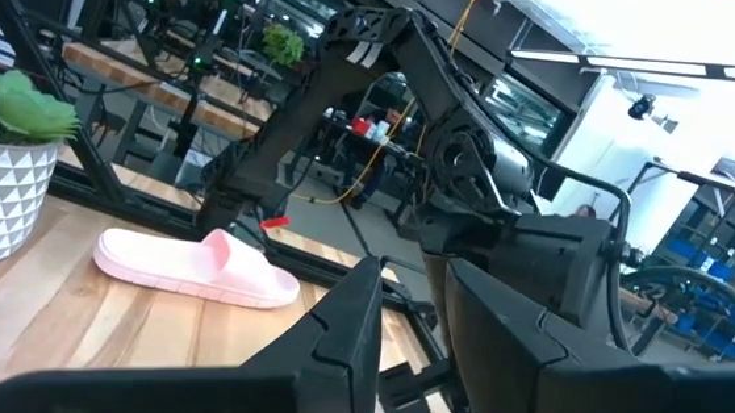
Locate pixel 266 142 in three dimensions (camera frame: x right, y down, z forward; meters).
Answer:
(-0.137, -0.087, 0.585)

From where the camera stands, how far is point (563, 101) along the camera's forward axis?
489.2 cm

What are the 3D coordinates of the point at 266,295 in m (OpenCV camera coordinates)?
(-0.131, 0.115, 0.564)

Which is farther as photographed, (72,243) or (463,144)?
(72,243)

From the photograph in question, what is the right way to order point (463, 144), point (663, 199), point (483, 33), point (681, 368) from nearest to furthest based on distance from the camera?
1. point (681, 368)
2. point (463, 144)
3. point (663, 199)
4. point (483, 33)

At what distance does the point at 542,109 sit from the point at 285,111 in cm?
498.4

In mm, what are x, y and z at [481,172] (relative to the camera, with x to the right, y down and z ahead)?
(80, -23, 294)

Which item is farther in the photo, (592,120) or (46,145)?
(592,120)

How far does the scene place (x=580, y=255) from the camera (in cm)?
24.6

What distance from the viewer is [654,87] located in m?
4.504

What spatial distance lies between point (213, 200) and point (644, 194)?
438.2 centimetres

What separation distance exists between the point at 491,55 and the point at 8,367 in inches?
197.98

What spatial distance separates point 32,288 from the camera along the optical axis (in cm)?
41.8

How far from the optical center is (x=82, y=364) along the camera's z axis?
1.216 feet

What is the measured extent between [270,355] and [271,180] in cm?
58.2

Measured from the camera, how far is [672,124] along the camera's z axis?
14.613ft

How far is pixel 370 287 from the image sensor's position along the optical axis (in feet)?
0.280

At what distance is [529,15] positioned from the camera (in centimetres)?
462.0

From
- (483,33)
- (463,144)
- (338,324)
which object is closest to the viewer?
(338,324)

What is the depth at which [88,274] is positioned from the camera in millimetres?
474

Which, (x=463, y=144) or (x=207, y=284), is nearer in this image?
(x=463, y=144)

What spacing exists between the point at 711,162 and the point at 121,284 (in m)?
5.451

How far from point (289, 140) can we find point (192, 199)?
27.3 cm
